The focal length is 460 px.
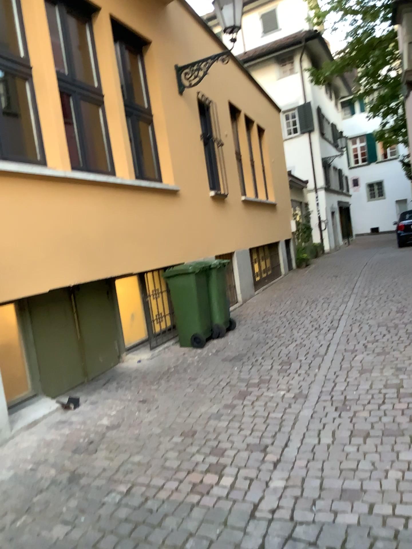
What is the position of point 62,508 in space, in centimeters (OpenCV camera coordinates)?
(-75, 126, 240)

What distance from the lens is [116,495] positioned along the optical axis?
2.48m

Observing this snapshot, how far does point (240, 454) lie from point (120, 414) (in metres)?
1.24

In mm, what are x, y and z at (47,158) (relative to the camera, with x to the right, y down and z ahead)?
(-1514, -1054, 4371)

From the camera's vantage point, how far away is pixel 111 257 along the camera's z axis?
16.0ft

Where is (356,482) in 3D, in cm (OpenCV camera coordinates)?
(78, 110, 234)

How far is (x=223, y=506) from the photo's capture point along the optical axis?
2.30 meters

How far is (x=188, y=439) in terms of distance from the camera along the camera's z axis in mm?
3072

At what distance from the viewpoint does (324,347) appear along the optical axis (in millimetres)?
4824

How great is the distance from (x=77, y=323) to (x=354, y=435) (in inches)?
117

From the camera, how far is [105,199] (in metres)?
4.88

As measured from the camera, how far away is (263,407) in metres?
3.48

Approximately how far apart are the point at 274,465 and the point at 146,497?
2.46ft

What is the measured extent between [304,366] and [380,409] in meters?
1.20

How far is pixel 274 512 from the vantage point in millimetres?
2211

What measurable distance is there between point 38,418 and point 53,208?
182 cm

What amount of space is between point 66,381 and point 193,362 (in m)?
1.30

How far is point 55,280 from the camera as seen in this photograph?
4.08 meters
